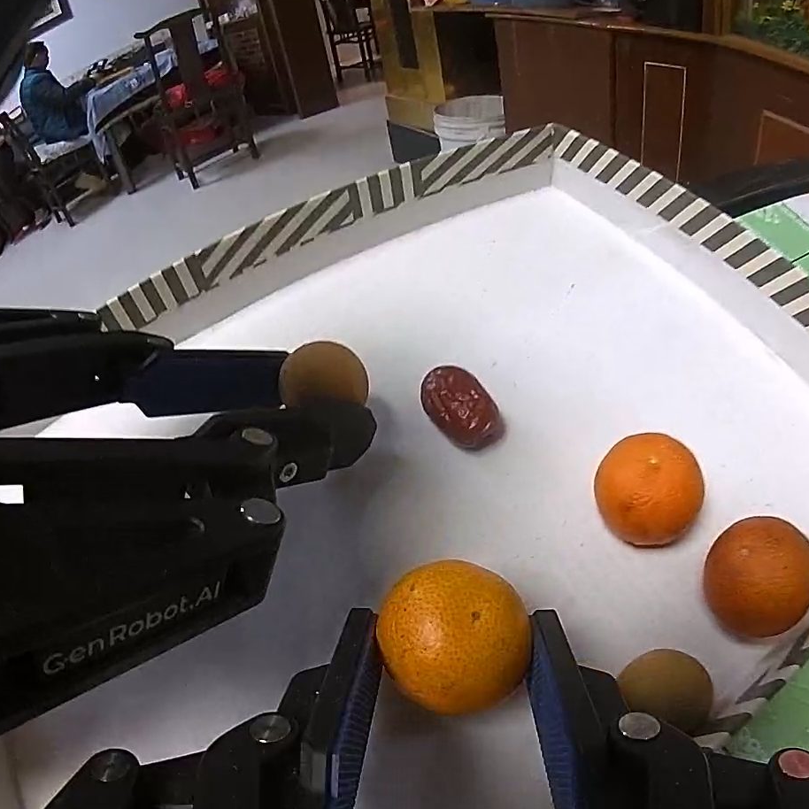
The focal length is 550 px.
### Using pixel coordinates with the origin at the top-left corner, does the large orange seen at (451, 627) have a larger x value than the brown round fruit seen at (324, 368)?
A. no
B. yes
B

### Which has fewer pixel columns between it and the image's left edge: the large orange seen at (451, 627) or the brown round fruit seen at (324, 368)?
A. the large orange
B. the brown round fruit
B

